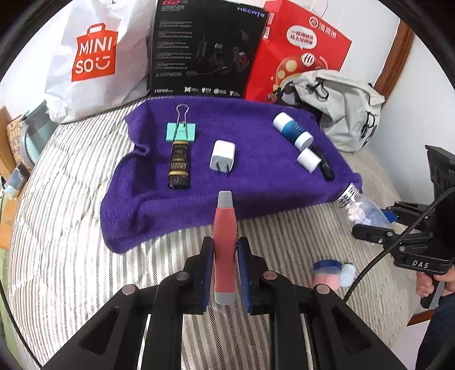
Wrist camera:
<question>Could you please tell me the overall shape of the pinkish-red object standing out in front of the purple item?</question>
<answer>It is long and narrow, like a slim upright strip.</answer>
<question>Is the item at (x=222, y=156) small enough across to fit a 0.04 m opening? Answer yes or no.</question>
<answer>Yes</answer>
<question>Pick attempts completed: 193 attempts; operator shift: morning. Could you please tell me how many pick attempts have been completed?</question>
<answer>193 attempts</answer>
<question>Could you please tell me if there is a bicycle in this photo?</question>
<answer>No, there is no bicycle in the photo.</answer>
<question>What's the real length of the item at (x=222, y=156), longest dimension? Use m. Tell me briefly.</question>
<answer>close to 0.041 m</answer>
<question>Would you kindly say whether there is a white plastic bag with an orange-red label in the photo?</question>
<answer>Yes, there is.</answer>
